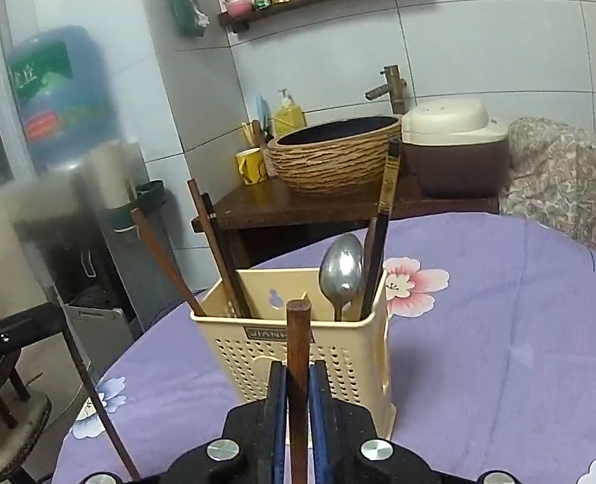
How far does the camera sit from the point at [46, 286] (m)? 1.103 meters
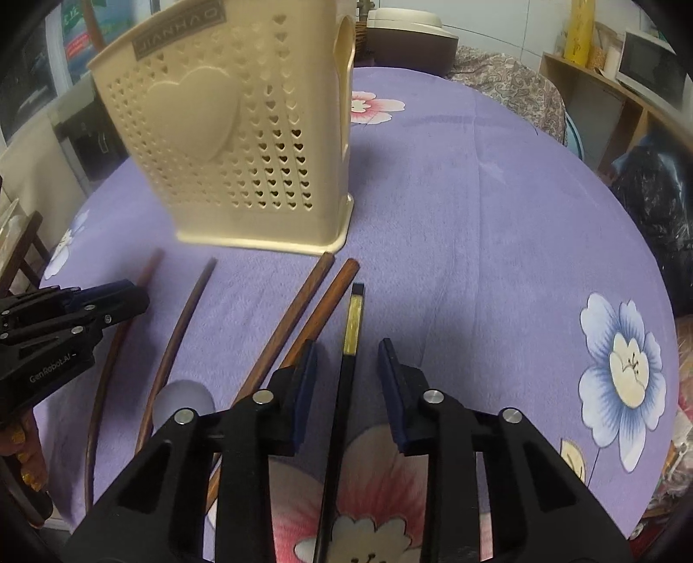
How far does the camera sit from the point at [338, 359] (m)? 0.125 meters
